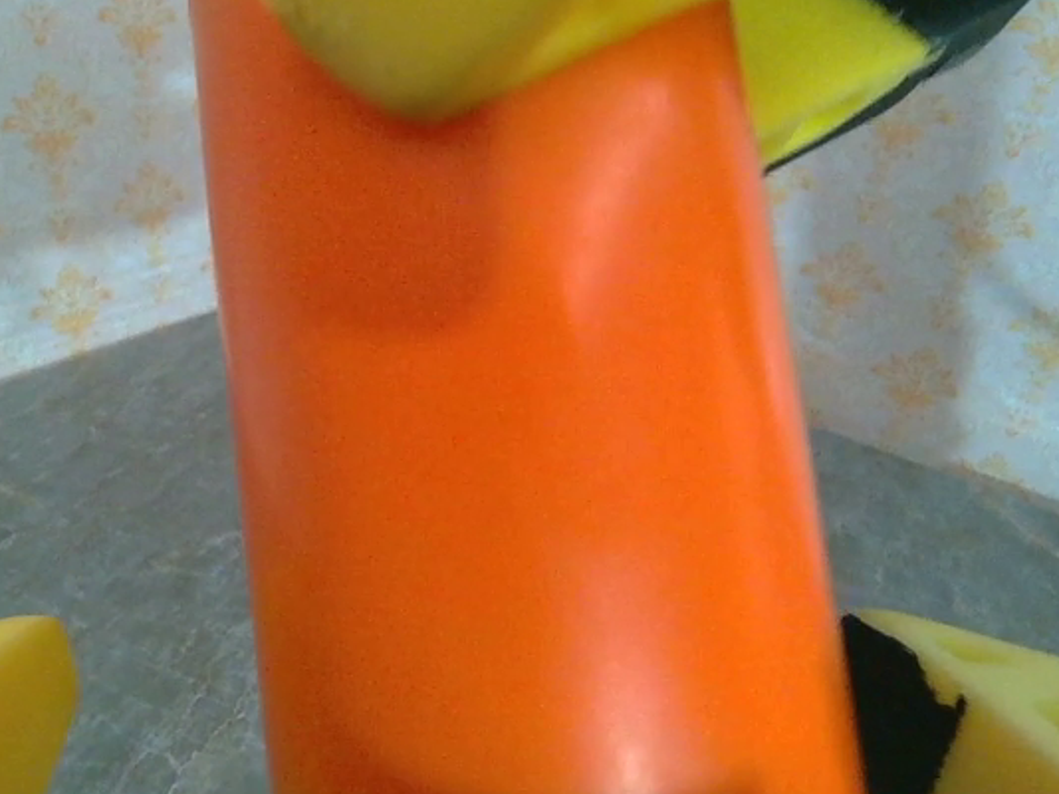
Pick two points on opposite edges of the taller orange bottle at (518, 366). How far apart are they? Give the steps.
Real span ≈ 4.8 cm
Edge pixels: (234, 397), (786, 338)
Span in pixels = √((786 − 234)² + (397 − 338)²) = 555 px
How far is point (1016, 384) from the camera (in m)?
0.55
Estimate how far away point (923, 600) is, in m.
0.41
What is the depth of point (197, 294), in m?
0.63
